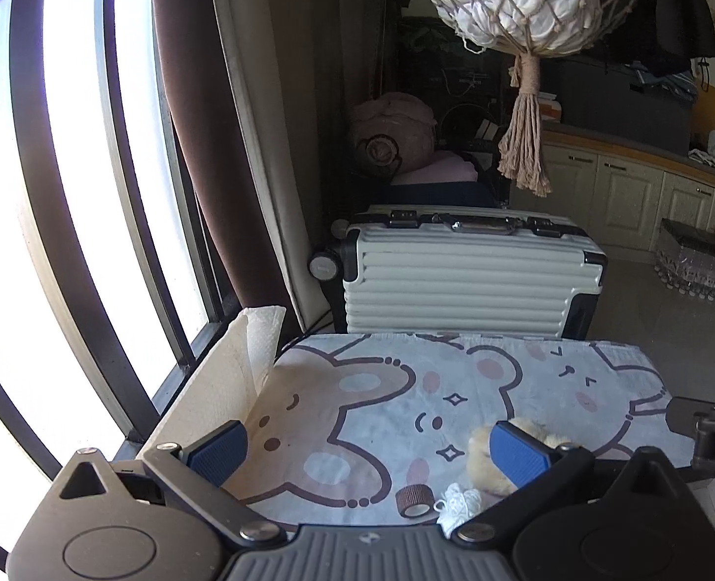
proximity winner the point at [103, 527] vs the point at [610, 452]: The point at [103, 527]
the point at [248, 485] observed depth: 42 centimetres
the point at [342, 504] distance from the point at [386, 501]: 5 centimetres
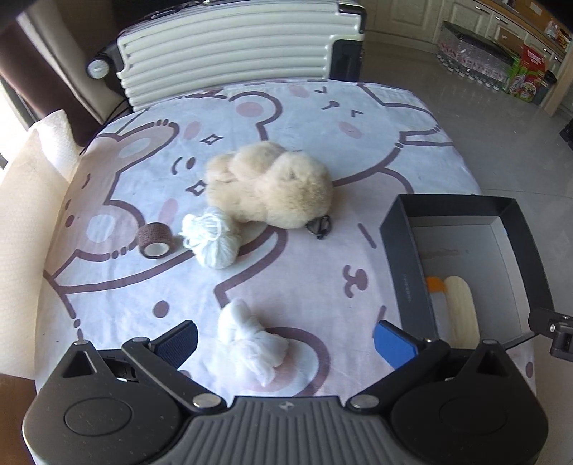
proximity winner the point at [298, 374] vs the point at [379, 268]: The point at [298, 374]
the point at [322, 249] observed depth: 29 centimetres
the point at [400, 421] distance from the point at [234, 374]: 22 centimetres
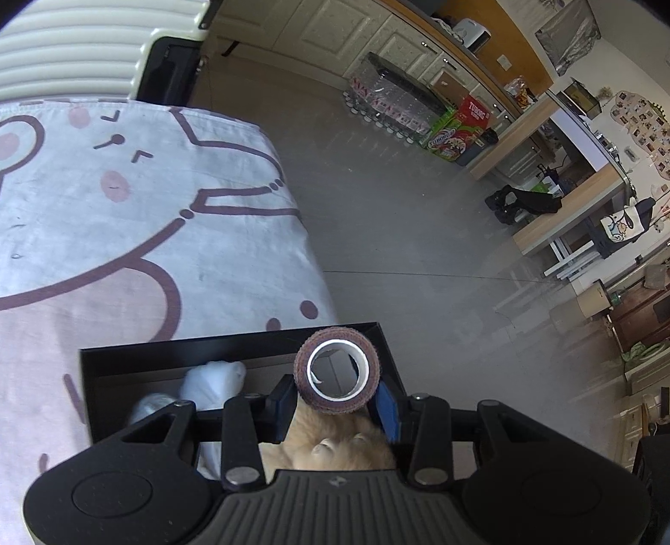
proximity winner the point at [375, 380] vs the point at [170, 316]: The point at [375, 380]
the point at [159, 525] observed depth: 4 centimetres
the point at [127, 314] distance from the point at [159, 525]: 20 centimetres
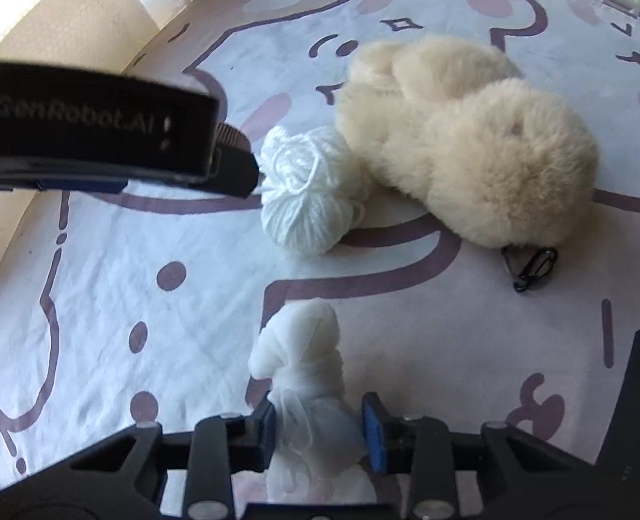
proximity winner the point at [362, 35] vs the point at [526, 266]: The point at [526, 266]
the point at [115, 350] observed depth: 18 centimetres
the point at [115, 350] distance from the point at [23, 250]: 15 centimetres
